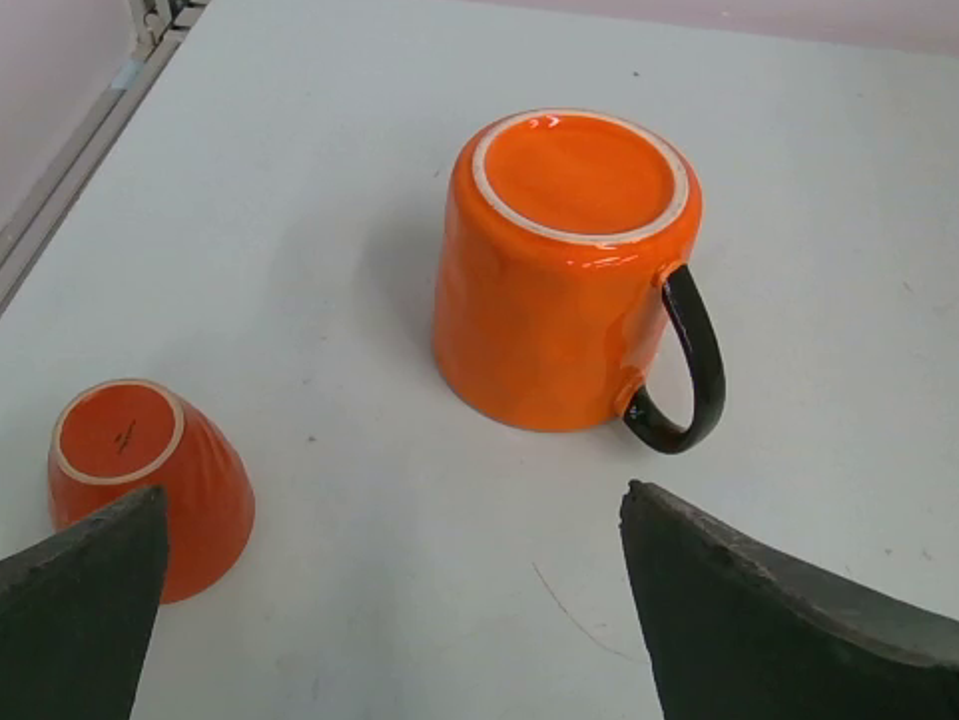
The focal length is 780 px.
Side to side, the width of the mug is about 8.4 cm.
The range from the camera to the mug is 23.2 cm.
